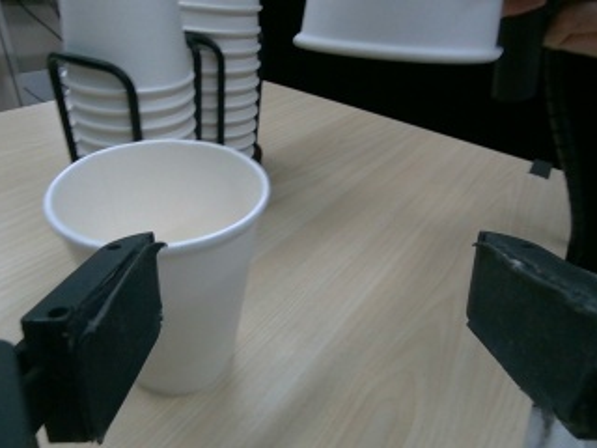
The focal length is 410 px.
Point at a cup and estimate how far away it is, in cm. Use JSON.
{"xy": [394, 30], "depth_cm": 14.1}
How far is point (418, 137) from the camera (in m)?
0.50
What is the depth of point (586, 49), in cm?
22.5
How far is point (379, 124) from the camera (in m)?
0.52
